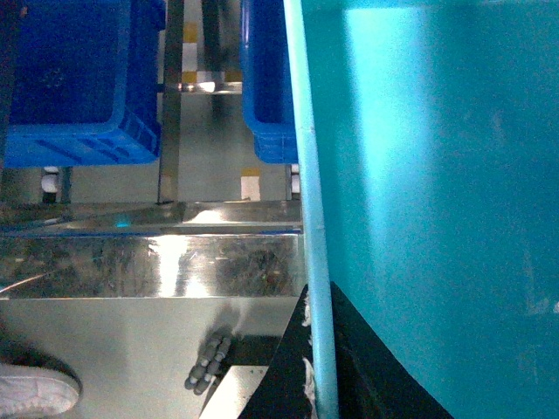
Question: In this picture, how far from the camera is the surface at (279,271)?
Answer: It's about 7.8 in away.

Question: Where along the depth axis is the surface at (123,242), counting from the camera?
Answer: Its depth is about 7.8 in.

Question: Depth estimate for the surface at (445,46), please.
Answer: I'd say 7.2 in.

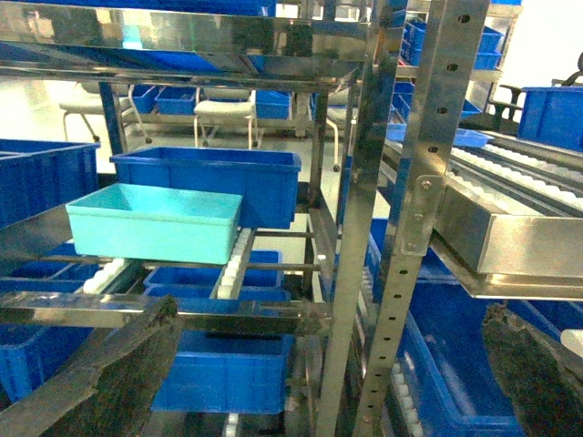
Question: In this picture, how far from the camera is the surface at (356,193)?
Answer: It's about 18.8 in away.

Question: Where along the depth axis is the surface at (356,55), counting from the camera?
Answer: Its depth is about 15.6 in.

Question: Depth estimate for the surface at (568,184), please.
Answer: I'd say 29.8 in.

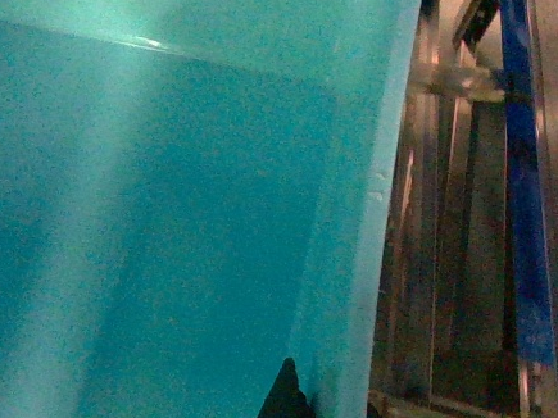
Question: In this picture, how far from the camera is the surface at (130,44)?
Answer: It's about 8.1 in away.

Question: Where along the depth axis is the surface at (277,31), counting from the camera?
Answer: Its depth is about 7.5 in.

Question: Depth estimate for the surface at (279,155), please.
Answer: I'd say 7.6 in.

